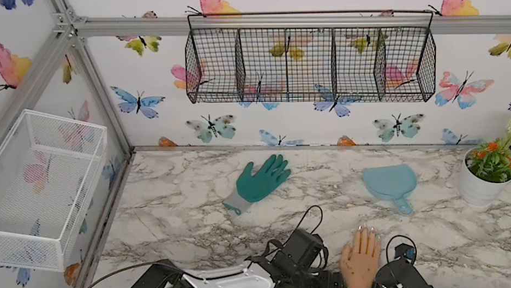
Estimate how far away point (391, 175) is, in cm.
116.2
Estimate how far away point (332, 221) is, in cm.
107.6
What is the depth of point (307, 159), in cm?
121.1
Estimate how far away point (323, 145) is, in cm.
128.6
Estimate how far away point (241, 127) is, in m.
1.226
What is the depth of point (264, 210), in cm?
110.3
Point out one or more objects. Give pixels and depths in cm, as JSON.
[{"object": "white plant pot", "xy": [488, 177], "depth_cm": 102.8}, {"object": "artificial green flowering plant", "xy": [485, 160], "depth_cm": 97.3}, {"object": "green grey work glove", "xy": [251, 187], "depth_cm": 113.5}]
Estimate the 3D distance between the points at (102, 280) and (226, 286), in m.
0.155
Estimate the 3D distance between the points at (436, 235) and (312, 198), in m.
0.335
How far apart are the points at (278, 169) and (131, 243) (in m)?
0.431
